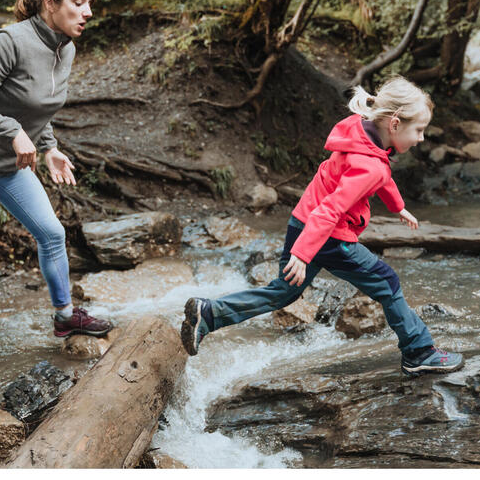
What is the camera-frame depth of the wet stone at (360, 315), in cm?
389.8
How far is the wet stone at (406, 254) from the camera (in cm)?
552.7
